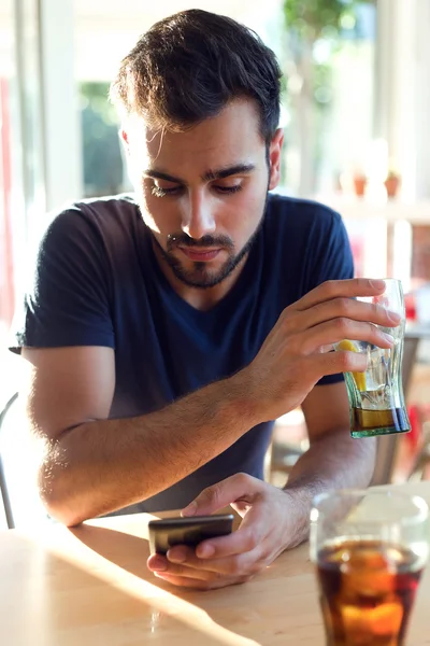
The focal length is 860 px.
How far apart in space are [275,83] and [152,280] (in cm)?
43

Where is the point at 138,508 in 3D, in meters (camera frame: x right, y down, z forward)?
(-0.15, 0.37, 1.71)

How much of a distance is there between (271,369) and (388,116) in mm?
3409

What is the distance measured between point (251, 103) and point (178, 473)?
65 cm

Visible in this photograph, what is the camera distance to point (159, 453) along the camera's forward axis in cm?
129

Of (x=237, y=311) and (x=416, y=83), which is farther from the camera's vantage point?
(x=416, y=83)

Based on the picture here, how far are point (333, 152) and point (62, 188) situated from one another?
1.71 meters

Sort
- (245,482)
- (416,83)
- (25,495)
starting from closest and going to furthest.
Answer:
(245,482) → (25,495) → (416,83)

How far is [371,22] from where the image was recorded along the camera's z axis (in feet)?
14.1

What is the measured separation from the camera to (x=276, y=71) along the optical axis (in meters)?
1.61

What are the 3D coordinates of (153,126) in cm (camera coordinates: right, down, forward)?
(-10, -33, 146)

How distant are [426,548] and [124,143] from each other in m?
1.09

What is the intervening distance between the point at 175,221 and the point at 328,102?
121 inches

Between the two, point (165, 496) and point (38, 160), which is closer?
point (165, 496)

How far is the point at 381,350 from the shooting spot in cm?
120

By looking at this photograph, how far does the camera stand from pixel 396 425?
1.20m

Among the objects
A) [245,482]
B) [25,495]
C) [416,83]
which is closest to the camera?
[245,482]

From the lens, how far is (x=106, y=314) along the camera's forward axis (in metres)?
1.56

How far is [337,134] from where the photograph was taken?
4.39 meters

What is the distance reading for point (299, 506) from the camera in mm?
1217

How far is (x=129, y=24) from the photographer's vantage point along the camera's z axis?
3.88 meters

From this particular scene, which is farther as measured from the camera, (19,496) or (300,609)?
(19,496)

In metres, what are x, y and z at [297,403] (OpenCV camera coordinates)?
(0.12, 0.12, 1.26)
